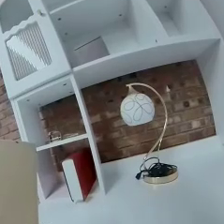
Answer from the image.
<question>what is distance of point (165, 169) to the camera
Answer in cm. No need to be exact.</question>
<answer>Point (165, 169) sits about 61 centimetres away.</answer>
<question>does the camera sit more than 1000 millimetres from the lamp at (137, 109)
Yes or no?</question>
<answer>no</answer>
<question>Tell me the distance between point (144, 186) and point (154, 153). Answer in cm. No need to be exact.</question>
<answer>I get 26 centimetres.</answer>
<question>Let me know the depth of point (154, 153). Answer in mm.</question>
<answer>Its depth is about 787 millimetres.</answer>
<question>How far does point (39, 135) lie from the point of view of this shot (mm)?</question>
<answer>Depth: 676 millimetres.</answer>
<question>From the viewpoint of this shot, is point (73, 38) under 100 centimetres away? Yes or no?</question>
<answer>yes</answer>
